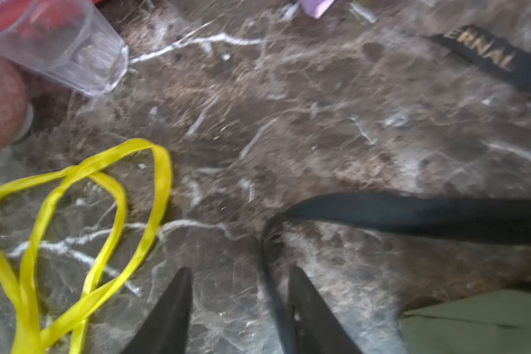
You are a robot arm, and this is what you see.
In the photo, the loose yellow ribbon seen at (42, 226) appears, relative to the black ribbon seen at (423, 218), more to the left.
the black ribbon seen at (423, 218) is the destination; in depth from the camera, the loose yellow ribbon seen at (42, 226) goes closer
